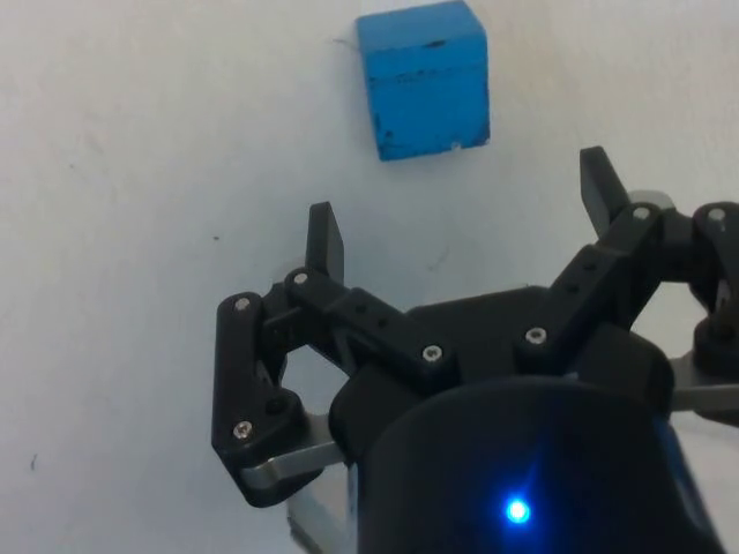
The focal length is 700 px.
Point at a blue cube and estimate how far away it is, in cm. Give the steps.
Position in the image: (424, 79)
Opposite edges: (368, 90), (487, 69)
Size in the image = √((487 − 368)² + (90 − 69)²) = 121 px
Real size ≈ 4.9 cm
Distance from the camera = focal length × real size / size in the image = 700 × 4.9 / 121 = 28.3 cm
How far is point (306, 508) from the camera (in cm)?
50.6
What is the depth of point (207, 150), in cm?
35.3
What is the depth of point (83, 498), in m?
0.49
